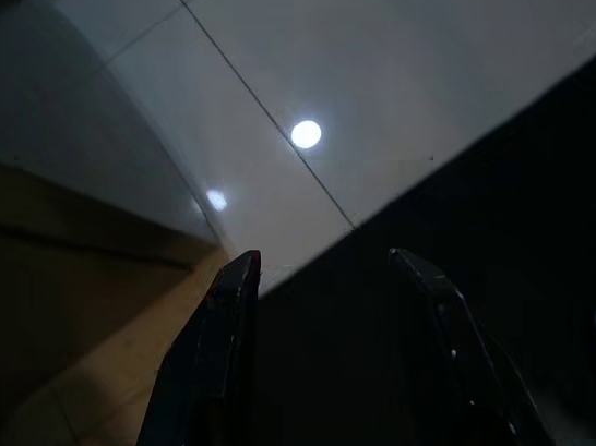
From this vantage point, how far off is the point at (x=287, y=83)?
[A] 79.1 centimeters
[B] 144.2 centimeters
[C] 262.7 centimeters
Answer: [A] 79.1 centimeters
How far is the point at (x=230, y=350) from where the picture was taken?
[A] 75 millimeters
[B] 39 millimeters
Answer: [A] 75 millimeters
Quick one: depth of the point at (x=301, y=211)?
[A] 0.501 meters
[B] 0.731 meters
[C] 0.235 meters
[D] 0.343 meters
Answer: [B] 0.731 meters
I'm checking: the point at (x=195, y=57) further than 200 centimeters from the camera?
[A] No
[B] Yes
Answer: [A] No
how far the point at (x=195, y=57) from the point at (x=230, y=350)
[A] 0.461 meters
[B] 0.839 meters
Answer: [B] 0.839 meters
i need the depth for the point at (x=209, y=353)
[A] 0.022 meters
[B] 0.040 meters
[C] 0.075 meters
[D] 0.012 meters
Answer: [C] 0.075 meters
